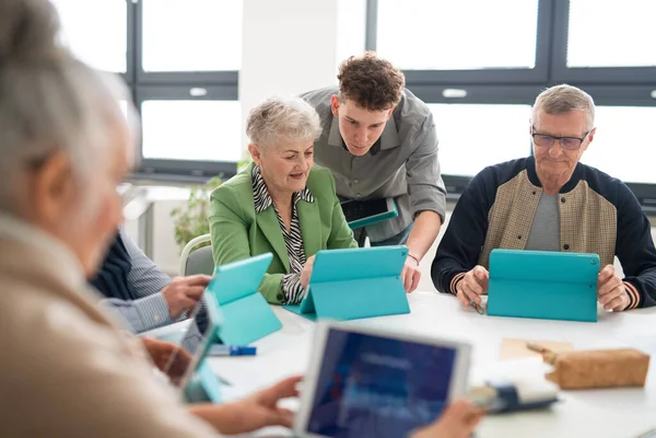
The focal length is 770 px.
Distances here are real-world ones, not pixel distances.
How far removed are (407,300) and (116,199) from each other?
152 cm

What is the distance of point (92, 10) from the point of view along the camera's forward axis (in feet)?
20.6

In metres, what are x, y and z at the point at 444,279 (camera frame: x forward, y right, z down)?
(2.56, 0.39, 0.20)

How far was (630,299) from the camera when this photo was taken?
2359 millimetres

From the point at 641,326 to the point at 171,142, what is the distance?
4.50 metres

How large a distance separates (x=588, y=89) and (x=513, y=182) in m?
1.81

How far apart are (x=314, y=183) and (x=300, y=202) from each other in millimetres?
106

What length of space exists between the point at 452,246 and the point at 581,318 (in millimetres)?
586

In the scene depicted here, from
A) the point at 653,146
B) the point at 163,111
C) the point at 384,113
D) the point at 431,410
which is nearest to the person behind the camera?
the point at 431,410

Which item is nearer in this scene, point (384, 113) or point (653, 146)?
point (384, 113)

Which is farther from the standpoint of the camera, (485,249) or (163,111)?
(163,111)

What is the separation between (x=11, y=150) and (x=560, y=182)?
88.4 inches

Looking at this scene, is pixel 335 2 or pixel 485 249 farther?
pixel 335 2

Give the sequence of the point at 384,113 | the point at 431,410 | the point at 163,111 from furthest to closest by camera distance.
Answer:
1. the point at 163,111
2. the point at 384,113
3. the point at 431,410

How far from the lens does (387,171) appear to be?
2.98 metres

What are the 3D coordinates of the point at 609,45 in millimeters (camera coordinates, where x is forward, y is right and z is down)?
(4250, 1562, -962)

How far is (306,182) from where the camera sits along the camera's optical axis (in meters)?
2.60

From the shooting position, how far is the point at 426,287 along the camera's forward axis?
172 inches

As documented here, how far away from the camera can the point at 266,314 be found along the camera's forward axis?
2.00m

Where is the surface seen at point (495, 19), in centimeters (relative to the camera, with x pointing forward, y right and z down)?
(452, 99, -118)

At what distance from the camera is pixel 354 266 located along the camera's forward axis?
213cm

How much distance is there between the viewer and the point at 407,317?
86.4 inches

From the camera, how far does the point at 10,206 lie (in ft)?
2.44
